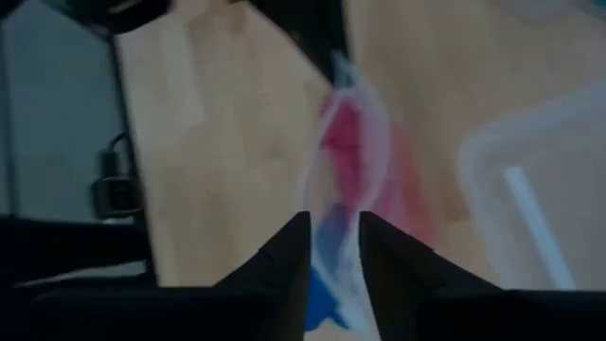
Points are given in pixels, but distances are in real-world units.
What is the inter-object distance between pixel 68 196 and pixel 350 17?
176.1 centimetres

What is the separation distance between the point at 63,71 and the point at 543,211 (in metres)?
2.08

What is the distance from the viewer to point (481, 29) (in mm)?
259

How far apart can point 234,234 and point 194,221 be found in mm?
58

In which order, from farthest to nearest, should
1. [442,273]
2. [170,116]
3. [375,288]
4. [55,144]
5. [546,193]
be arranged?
[55,144]
[170,116]
[546,193]
[375,288]
[442,273]

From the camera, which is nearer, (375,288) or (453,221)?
(375,288)

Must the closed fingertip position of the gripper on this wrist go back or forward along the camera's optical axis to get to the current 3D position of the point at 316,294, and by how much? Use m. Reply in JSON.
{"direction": "forward", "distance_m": 0.159}

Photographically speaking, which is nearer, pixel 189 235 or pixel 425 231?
pixel 425 231

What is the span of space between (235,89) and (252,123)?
0.05m

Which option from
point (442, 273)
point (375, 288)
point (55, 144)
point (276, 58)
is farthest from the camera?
point (55, 144)

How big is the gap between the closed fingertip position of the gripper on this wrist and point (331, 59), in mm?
91

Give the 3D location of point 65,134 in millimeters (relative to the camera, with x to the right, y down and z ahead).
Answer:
(-1245, -192, 1578)

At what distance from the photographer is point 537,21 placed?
24.4 cm

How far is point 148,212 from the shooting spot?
39.1 cm

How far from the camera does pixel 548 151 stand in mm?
235

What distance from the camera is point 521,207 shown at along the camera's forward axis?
0.24 meters

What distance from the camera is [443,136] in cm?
26.5

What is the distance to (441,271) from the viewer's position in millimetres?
64

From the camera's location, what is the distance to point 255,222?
33.1cm

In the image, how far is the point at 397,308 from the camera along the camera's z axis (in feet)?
0.23

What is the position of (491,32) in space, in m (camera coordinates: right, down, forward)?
(0.157, -0.117, 0.256)

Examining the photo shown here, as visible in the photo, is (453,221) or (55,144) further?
(55,144)

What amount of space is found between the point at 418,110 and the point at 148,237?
34.9 cm

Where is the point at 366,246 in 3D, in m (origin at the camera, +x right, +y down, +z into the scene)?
(0.019, 0.023, 0.094)

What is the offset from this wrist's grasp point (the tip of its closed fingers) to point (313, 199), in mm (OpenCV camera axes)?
(-2, 9, 197)

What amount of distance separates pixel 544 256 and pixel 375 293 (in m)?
0.22

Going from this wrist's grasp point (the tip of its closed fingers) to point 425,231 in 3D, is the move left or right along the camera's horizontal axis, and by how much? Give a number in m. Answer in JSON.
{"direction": "right", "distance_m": 0.093}
